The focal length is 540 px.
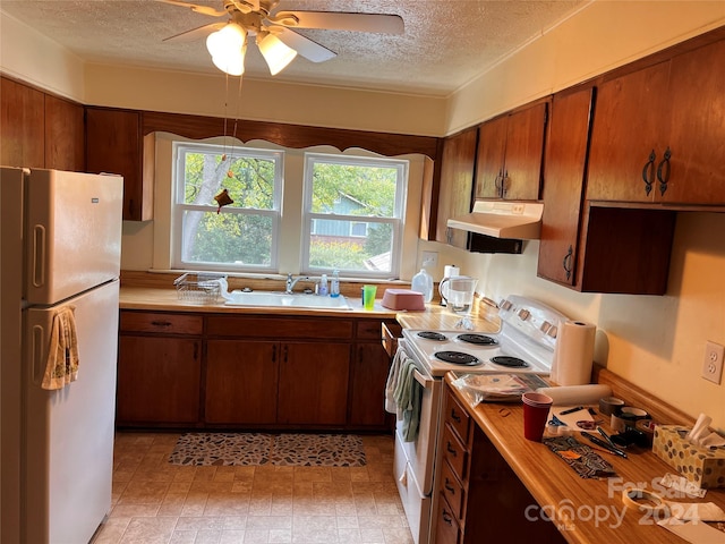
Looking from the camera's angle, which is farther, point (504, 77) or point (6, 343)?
point (504, 77)

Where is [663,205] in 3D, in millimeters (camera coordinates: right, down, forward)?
(823, -181, 1470)

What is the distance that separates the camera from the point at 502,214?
257cm

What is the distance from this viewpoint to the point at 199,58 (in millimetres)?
3270

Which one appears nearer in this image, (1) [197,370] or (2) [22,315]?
(2) [22,315]

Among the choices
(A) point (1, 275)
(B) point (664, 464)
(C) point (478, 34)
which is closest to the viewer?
(B) point (664, 464)

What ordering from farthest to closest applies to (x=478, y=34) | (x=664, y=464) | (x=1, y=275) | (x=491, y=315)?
(x=491, y=315) → (x=478, y=34) → (x=1, y=275) → (x=664, y=464)

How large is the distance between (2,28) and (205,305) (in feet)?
5.73

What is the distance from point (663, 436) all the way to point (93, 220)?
2111 millimetres

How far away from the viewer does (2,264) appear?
1816 millimetres

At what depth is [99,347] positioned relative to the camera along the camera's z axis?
7.40 feet

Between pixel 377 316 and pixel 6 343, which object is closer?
pixel 6 343

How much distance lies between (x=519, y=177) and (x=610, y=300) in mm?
712

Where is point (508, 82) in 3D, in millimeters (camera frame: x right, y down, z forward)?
(749, -977, 2764)

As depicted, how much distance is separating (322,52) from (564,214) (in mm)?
1125

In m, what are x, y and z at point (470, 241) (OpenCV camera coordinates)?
(0.60, -0.17, 2.99)

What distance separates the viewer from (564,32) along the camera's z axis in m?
2.22

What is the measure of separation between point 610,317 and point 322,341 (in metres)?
1.84

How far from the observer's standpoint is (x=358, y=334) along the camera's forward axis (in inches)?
136

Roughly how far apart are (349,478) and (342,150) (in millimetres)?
2175

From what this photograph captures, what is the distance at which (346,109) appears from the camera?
148 inches

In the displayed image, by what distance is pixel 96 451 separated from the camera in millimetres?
2320

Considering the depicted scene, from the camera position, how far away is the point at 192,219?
12.9 feet
